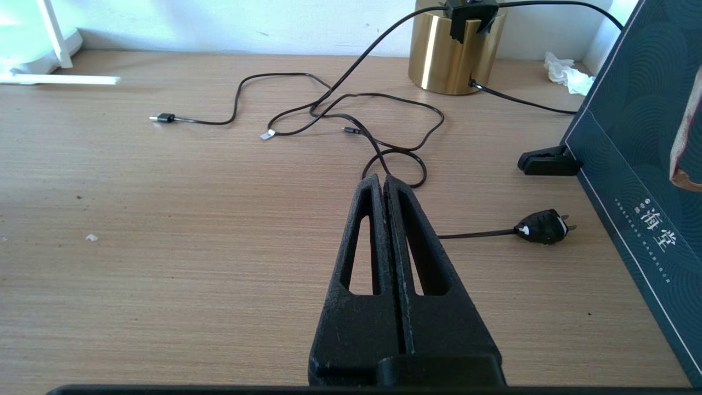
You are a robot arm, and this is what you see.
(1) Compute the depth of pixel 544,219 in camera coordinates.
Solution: About 13.8 inches.
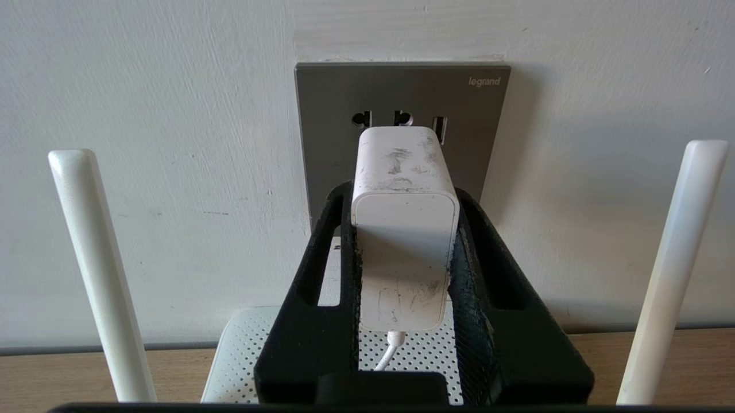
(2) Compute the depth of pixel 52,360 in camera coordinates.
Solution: About 10.8 inches.
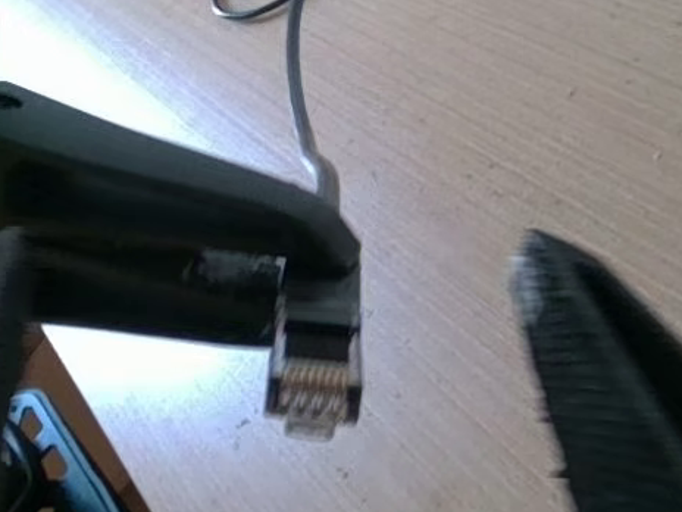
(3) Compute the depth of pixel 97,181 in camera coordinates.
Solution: About 5.6 inches.
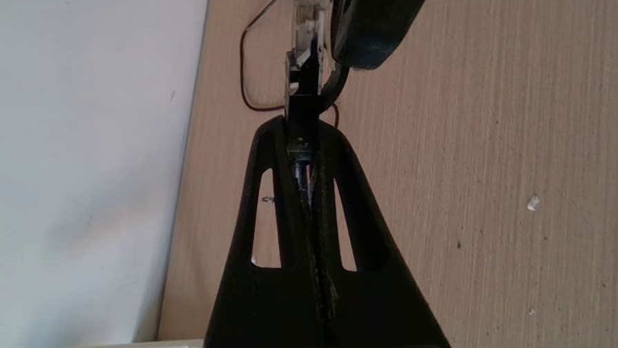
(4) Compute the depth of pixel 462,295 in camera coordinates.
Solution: About 14.9 inches.
